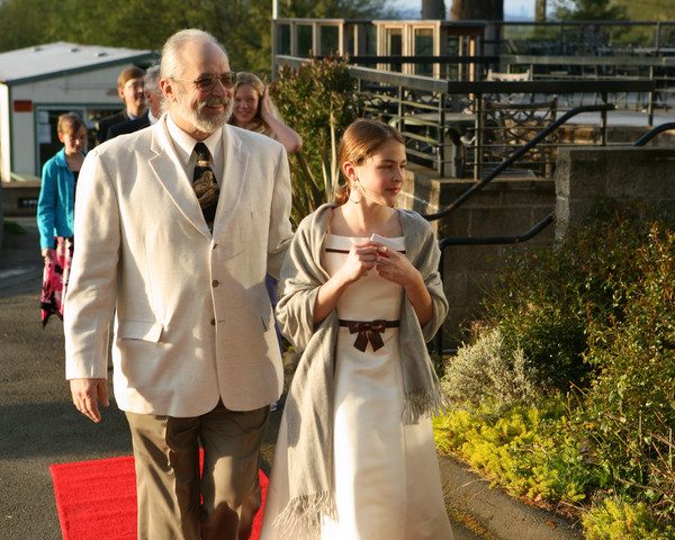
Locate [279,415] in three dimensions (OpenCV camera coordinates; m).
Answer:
(-0.39, 0.99, 6.77)

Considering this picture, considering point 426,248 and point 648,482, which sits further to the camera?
point 648,482

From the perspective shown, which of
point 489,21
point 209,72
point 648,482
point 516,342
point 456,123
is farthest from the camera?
point 489,21

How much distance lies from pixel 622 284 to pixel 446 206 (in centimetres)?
282

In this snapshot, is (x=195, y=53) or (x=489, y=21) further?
(x=489, y=21)

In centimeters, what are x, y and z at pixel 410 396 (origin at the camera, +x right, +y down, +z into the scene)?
(27, 47, 371)

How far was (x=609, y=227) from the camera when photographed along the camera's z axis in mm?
6520

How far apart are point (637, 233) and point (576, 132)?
17.8ft

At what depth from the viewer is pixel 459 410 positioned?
5992mm

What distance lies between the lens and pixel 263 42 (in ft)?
148

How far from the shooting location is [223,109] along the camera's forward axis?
3703 millimetres

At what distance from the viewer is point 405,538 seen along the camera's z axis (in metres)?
3.79

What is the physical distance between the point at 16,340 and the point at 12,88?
60.1 ft

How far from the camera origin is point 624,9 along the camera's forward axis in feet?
169

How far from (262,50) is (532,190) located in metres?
39.9

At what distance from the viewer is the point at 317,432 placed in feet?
12.2

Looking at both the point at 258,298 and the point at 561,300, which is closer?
the point at 258,298

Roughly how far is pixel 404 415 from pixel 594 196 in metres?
4.08

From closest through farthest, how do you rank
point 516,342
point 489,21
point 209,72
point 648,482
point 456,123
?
point 209,72 < point 648,482 < point 516,342 < point 456,123 < point 489,21

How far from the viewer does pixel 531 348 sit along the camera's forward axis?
611 cm

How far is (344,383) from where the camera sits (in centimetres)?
372

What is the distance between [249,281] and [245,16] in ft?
167

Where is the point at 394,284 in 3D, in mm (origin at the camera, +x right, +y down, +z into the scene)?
(214, 53, 3752)
